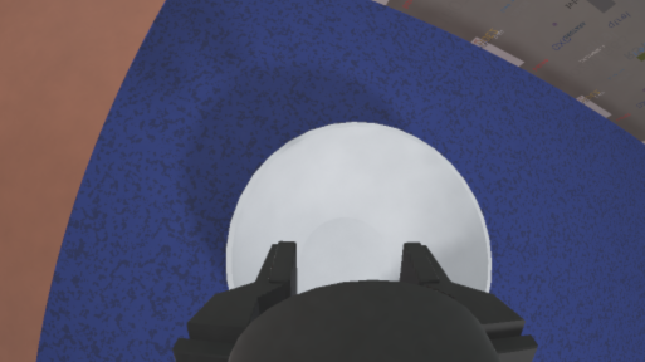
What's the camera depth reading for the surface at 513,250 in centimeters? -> 31.4 cm
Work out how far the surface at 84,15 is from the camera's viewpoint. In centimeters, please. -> 106.3 cm
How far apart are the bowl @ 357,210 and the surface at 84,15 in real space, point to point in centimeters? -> 128.8 cm
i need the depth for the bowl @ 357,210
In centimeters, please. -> 27.9 cm
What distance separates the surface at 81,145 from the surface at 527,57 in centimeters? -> 116.8 cm
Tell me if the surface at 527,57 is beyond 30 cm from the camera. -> yep
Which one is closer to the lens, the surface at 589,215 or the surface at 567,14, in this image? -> the surface at 589,215
